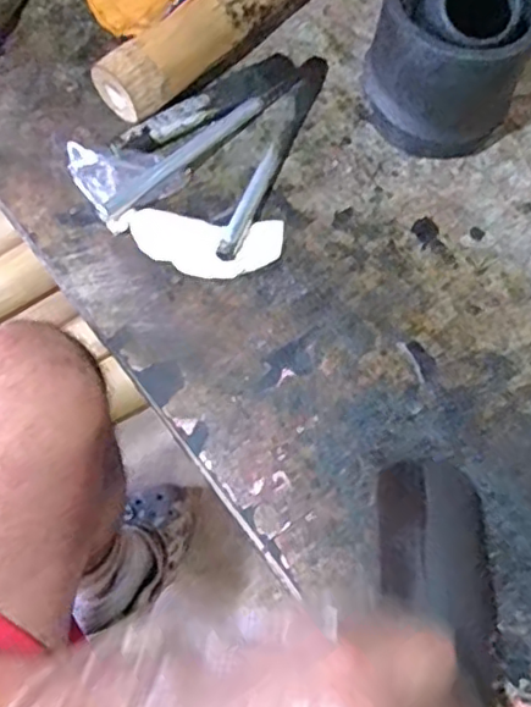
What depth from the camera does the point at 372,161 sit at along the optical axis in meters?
0.529

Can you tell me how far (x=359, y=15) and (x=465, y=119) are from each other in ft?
0.537

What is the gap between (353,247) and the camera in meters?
0.507

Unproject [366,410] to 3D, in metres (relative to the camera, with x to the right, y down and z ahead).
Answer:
(0.063, 0.035, 0.464)

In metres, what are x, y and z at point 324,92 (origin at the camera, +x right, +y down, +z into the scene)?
(0.045, -0.200, 0.550)

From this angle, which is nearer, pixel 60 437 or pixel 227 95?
pixel 60 437

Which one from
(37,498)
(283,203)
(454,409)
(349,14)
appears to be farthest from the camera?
(349,14)

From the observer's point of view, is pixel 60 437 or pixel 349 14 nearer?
pixel 60 437

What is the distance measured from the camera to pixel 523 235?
51.5 cm

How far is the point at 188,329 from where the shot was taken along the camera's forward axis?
480 mm

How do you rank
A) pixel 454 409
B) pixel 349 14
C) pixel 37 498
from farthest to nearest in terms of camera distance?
pixel 349 14
pixel 454 409
pixel 37 498

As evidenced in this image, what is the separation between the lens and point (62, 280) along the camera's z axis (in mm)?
495

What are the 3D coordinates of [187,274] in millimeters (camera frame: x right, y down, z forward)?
(-53, -54, 493)

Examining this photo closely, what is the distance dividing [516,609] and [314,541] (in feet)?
0.393

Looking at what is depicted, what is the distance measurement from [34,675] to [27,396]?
17.5cm

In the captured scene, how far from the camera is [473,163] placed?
0.537 meters

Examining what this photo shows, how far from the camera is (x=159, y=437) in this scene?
3.236 ft

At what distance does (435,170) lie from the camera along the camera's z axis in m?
0.530

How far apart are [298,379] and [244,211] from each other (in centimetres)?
12.3

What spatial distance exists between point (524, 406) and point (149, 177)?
291mm

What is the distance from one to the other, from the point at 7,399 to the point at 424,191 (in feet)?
1.029

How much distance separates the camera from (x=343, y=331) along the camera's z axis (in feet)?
1.584

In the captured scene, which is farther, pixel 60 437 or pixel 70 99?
pixel 70 99
